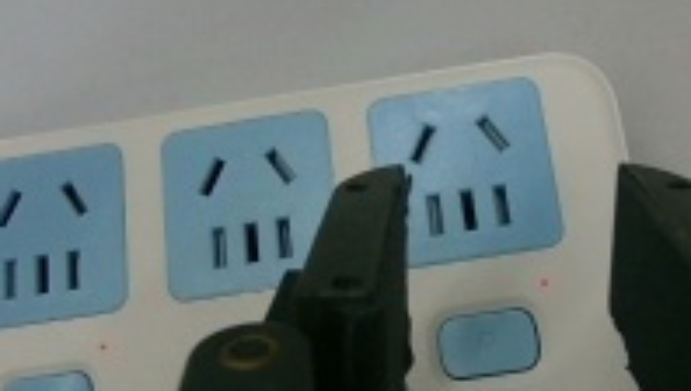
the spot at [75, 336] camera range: 6.1 in
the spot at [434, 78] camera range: 5.9 in
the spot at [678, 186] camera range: 3.6 in
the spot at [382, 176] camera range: 4.1 in
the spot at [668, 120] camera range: 6.8 in
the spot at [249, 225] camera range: 6.0 in
